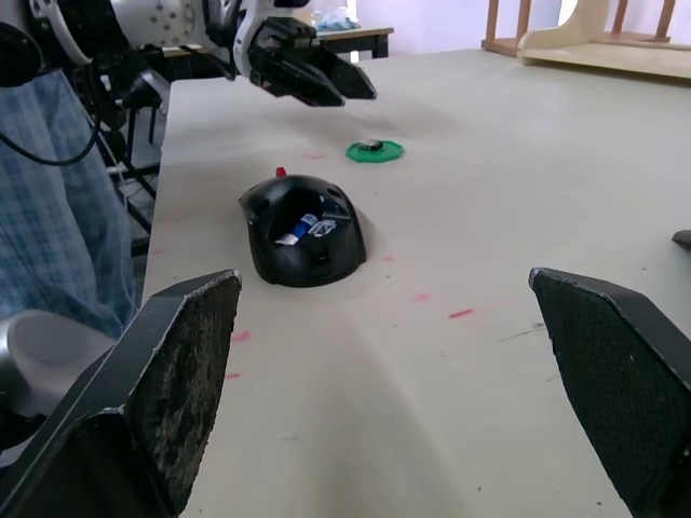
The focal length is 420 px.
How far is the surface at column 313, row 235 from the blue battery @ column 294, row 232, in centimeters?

1.1 cm

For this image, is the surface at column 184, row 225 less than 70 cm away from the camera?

yes

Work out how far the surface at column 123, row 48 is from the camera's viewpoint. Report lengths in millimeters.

369 mm

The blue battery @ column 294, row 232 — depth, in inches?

8.4 in

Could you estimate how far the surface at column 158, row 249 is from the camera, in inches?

9.3 in

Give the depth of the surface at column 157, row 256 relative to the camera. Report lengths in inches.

9.1 in

